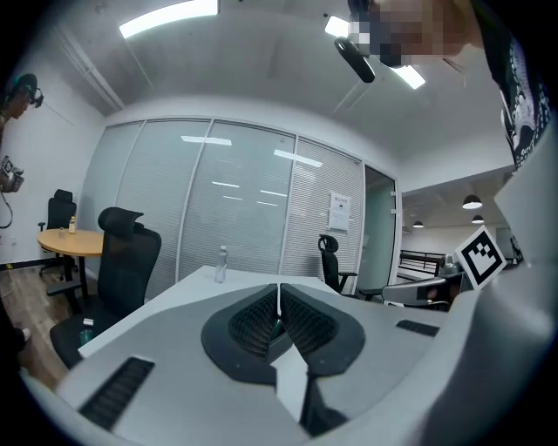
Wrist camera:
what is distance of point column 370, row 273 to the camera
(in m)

2.00 meters.

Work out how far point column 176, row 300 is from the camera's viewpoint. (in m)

0.44 meters.

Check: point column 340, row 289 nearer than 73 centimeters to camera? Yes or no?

No.

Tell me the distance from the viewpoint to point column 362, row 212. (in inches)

65 inches.

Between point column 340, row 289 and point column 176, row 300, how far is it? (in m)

1.60 meters.

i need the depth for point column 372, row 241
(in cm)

207 centimeters.

